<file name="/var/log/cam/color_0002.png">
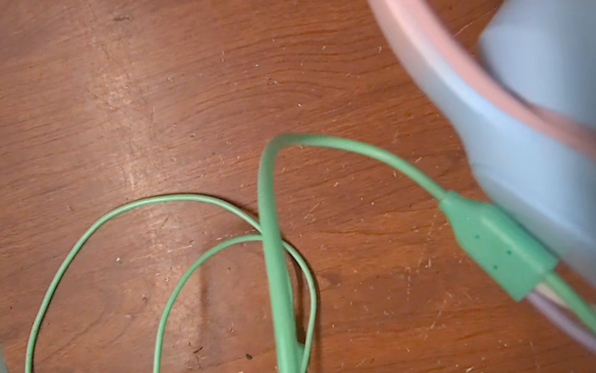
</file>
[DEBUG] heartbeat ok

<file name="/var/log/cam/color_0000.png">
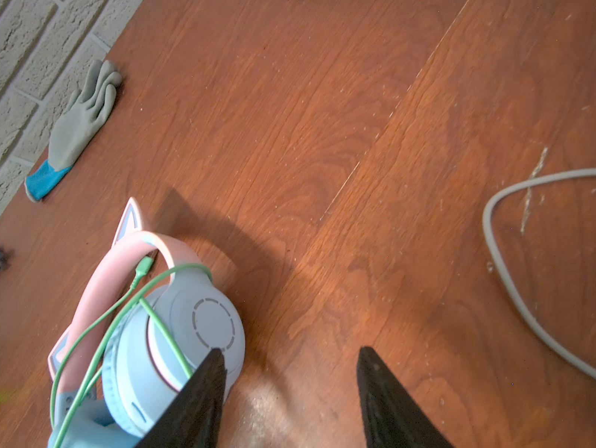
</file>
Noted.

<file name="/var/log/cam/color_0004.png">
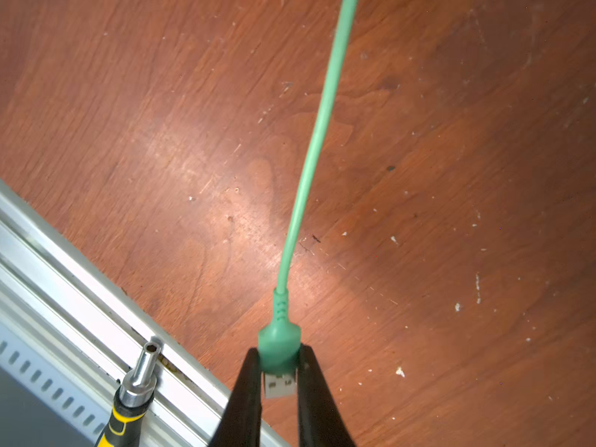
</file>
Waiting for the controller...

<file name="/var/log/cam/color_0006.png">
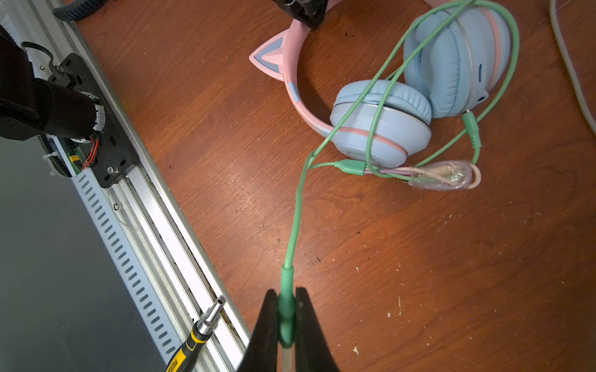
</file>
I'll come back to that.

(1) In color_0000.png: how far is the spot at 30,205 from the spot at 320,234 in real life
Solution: Measured in 3D, the distance from the spot at 320,234 to the spot at 30,205 is 0.499 m.
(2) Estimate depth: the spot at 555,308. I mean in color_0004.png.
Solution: The range from the camera to the spot at 555,308 is 0.159 m.
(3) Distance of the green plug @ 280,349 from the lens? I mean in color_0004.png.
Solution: The green plug @ 280,349 sits 0.088 m from the camera.
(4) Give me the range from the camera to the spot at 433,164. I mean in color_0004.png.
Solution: Relative to the camera, the spot at 433,164 sits at a depth of 0.140 m.
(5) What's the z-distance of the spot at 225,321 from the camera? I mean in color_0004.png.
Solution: The depth of the spot at 225,321 is 0.174 m.
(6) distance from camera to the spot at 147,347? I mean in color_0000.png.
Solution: The depth at the spot at 147,347 is 0.134 m.
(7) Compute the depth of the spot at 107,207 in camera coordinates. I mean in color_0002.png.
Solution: The distance between the lens and the spot at 107,207 is 0.264 m.
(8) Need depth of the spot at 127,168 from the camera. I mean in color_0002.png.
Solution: The range from the camera to the spot at 127,168 is 0.259 m.
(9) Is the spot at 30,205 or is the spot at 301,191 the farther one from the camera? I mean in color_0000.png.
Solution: Between the spot at 301,191 and the spot at 30,205, the one that lies farther from the camera is the spot at 30,205.
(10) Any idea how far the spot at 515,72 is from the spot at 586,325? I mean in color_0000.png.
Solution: Between the spot at 515,72 and the spot at 586,325, the distance is 0.148 m.
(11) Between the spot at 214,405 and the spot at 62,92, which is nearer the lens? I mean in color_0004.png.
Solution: Between the spot at 62,92 and the spot at 214,405, the one more in the foreground is the spot at 62,92.
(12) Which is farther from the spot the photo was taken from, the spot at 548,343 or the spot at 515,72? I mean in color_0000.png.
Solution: Of the spot at 548,343 and the spot at 515,72, the camera is farther from the spot at 515,72.
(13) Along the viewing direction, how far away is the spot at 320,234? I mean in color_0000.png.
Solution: Along the camera's viewing axis, the spot at 320,234 is 0.195 m out.
